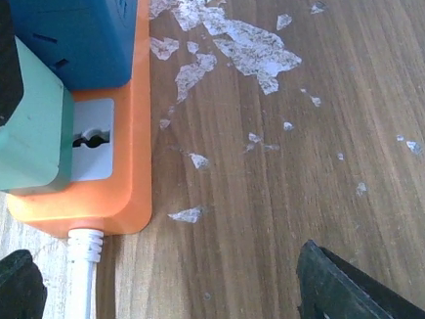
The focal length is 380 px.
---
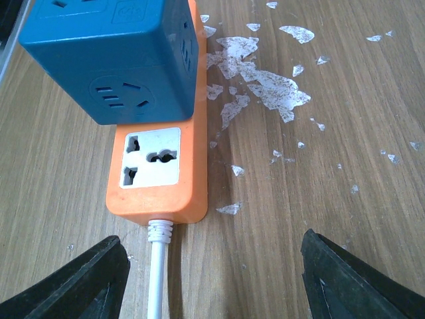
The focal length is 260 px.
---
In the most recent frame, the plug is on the left.
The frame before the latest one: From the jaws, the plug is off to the left as seen in the photo.
